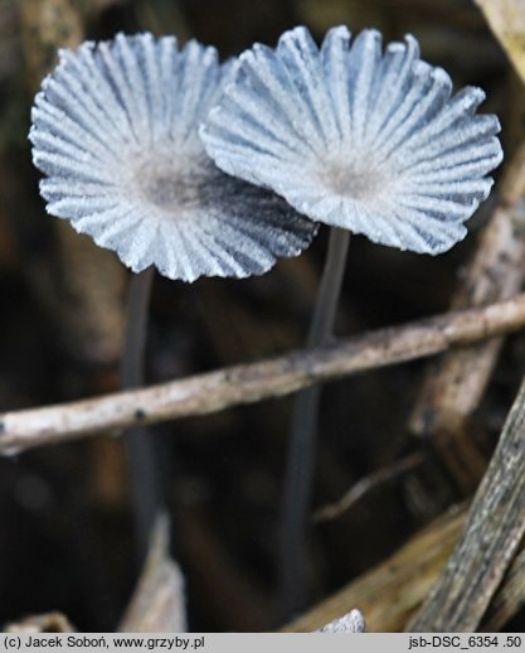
Prompt: how wide the mushroom at pixel (x=351, y=173) is?
Response: To grasp the mushroom at pixel (x=351, y=173), the gripper must open about 1.6 cm.

Prompt: Which lies at the greater depth: the twig at pixel (x=366, y=487) or the mushroom at pixel (x=351, y=173)?
Response: Of the twig at pixel (x=366, y=487) and the mushroom at pixel (x=351, y=173), the more distant from the viewpoint is the twig.

Prompt: Depth estimate for the dry grass blade at pixel (x=392, y=583), please.
Response: The depth at the dry grass blade at pixel (x=392, y=583) is 10.7 cm.

